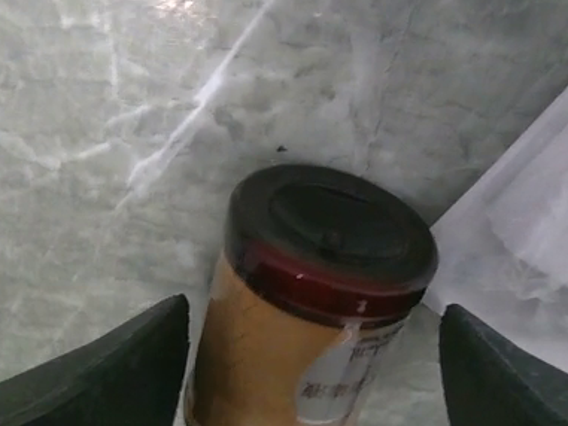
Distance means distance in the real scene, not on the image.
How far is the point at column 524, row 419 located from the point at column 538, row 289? Approx. 2.6 inches.
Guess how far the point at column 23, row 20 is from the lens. Approx. 5.3 inches.
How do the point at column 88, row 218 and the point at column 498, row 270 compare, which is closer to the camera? The point at column 498, row 270.
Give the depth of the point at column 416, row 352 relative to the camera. Approx. 6.5 inches.
